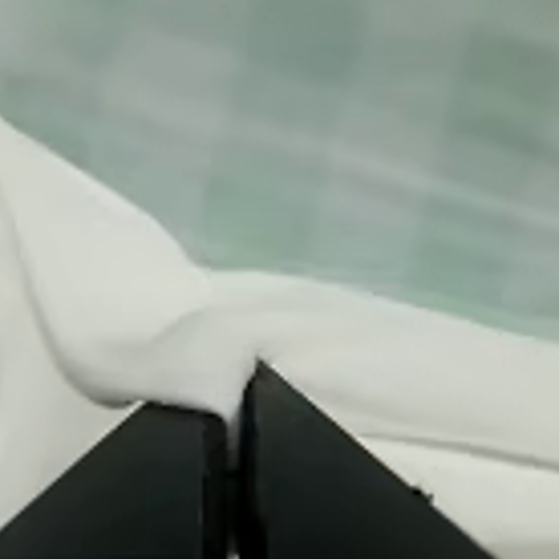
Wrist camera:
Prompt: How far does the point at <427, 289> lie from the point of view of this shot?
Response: about 35.1 centimetres

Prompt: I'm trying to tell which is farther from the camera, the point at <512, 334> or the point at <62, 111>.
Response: the point at <512, 334>

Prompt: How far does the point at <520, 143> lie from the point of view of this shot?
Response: about 35.8 centimetres

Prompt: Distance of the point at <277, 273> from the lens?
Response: about 33.2 centimetres

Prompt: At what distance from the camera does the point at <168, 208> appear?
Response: about 31.4 centimetres

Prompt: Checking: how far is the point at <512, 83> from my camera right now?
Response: about 35.4 centimetres

